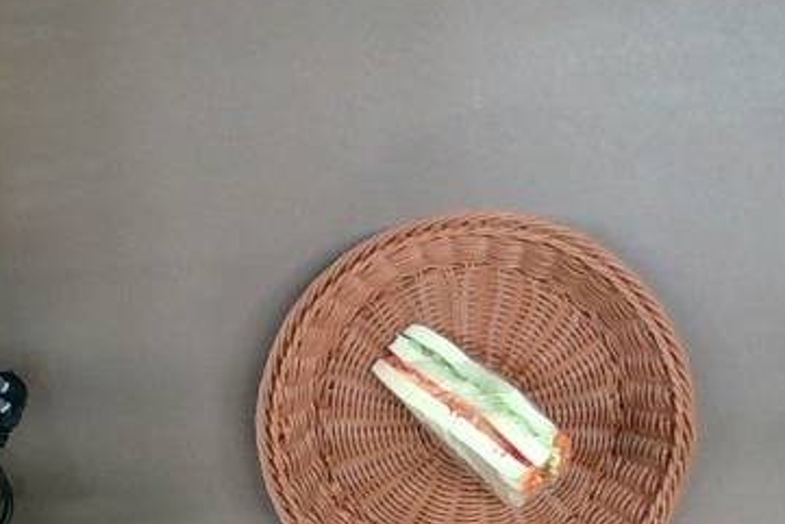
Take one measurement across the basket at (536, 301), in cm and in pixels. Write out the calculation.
Actual span ≈ 29.3 cm
Edges: (257, 421), (694, 421)
Span in pixels = 694 - 257 = 437 px
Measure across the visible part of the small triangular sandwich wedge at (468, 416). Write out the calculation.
Actual span ≈ 5.5 cm
Edges: (444, 442), (504, 379)
Span in pixels = sqrt((504 - 444)^2 + (442 - 379)^2) = 87 px
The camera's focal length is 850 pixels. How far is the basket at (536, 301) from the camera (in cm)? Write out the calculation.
Depth = focal length * actual span / span in pixels = 850 * 29.3 / 437 = 57.0 cm
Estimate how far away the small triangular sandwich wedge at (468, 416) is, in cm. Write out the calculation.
Depth = focal length * actual span / span in pixels = 850 * 5.5 / 87 = 53.7 cm
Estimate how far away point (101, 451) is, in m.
0.642
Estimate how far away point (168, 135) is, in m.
0.591
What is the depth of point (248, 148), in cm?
59.1
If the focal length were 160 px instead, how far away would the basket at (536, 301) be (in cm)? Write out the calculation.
Depth = focal length * actual span / span in pixels = 160 * 29.3 / 437 = 10.7 cm
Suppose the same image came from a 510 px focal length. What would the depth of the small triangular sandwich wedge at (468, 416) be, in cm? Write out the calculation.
Depth = focal length * actual span / span in pixels = 510 * 5.5 / 87 = 32.2 cm
